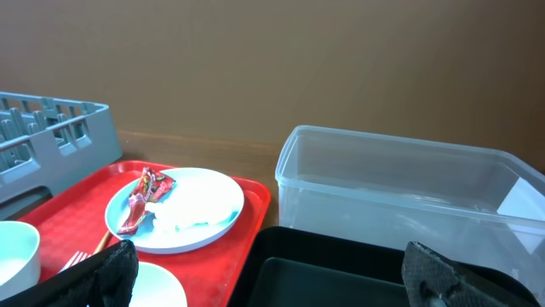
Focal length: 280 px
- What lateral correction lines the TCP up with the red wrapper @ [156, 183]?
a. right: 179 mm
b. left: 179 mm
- b
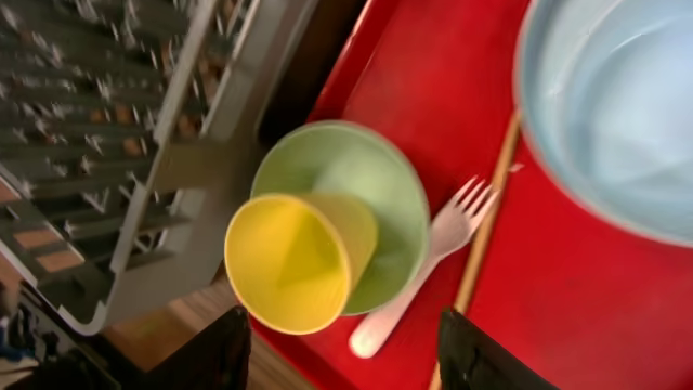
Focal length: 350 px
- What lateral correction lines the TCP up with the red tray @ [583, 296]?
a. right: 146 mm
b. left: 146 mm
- a
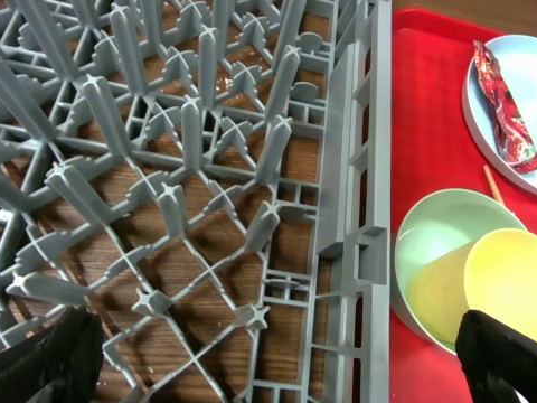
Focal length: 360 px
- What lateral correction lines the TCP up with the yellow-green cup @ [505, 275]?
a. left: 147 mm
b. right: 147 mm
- b
